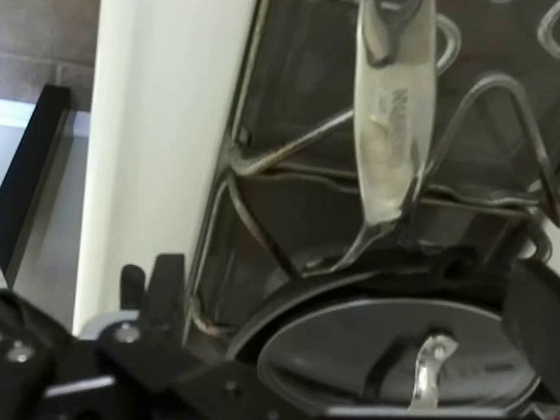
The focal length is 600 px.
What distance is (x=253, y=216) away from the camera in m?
0.354

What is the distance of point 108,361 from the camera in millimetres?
107

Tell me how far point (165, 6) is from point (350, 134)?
0.126 metres

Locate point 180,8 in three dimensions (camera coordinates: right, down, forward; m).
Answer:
(-0.048, -0.098, 0.287)

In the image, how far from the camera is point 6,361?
0.328ft

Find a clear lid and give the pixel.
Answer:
(340, 352)

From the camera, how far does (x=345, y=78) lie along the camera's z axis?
12.84 inches

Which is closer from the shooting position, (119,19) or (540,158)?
(119,19)

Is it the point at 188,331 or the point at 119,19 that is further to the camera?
the point at 188,331

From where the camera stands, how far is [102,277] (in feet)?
1.262

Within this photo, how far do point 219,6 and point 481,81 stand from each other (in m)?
0.144

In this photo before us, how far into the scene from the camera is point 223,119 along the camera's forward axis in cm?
32.4

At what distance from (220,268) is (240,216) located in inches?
2.17

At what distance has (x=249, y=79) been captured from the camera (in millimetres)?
315

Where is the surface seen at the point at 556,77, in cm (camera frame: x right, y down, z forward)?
(14.9, -7.2, 33.7)

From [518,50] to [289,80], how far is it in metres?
0.120

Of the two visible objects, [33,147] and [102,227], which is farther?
[33,147]

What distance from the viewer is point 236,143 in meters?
0.335
